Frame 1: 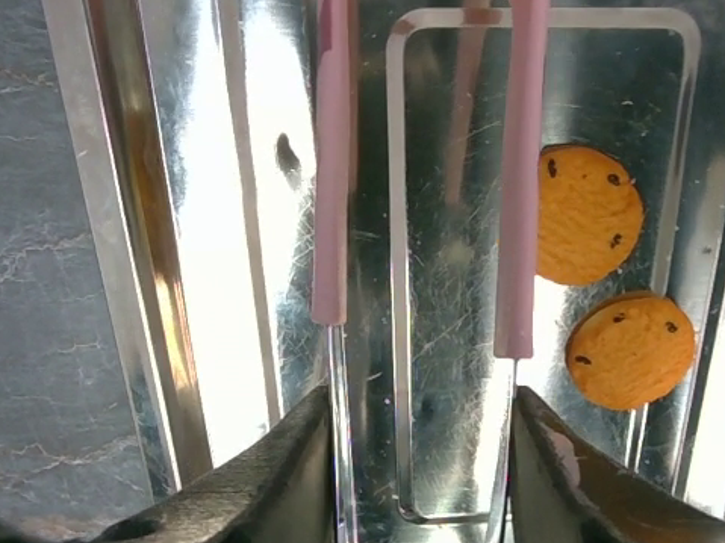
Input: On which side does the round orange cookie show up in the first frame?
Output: right
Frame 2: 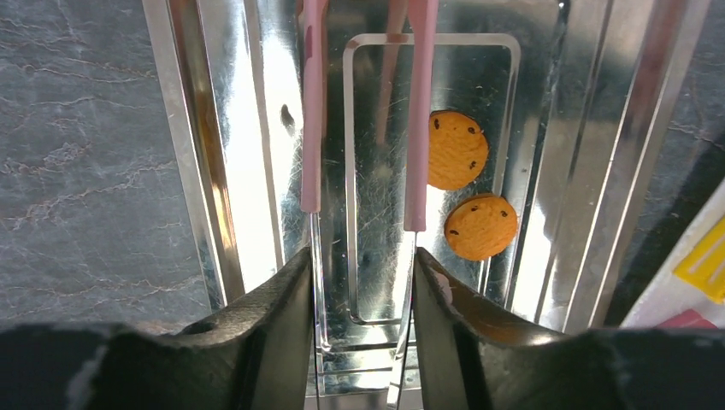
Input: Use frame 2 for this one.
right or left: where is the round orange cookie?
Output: right
